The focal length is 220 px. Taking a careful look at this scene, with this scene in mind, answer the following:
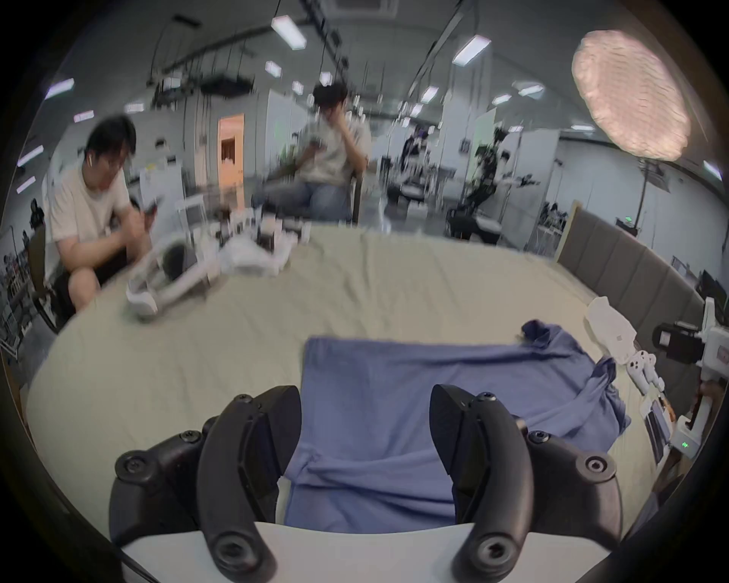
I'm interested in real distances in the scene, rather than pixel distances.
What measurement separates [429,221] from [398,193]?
3.245 ft

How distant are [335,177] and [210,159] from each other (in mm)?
6994

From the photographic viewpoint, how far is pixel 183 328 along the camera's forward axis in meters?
0.31

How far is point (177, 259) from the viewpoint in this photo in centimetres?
38.3

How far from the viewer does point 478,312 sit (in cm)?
45.6

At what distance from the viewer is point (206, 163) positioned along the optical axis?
192.06 inches

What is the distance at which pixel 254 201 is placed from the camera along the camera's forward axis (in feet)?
3.09

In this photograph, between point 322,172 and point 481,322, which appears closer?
point 481,322

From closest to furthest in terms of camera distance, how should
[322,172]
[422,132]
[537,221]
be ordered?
[322,172], [537,221], [422,132]

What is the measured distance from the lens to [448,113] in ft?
12.90

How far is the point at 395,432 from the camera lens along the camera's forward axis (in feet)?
0.75

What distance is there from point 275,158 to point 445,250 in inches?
272.80

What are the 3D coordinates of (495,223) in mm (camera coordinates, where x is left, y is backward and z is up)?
(-1638, -2304, 866)

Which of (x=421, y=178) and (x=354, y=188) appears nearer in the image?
(x=354, y=188)

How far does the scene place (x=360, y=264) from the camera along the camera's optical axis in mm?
586

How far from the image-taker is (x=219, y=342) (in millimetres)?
307

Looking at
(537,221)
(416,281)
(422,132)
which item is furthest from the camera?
(422,132)

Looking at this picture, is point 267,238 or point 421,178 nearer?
point 267,238

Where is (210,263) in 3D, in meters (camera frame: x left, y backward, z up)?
(0.367, -0.423, 0.069)

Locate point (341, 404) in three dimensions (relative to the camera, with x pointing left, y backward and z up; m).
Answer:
(0.030, -0.256, -0.146)

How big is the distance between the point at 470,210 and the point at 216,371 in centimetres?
282.0

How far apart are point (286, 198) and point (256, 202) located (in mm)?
168

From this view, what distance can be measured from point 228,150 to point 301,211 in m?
6.81
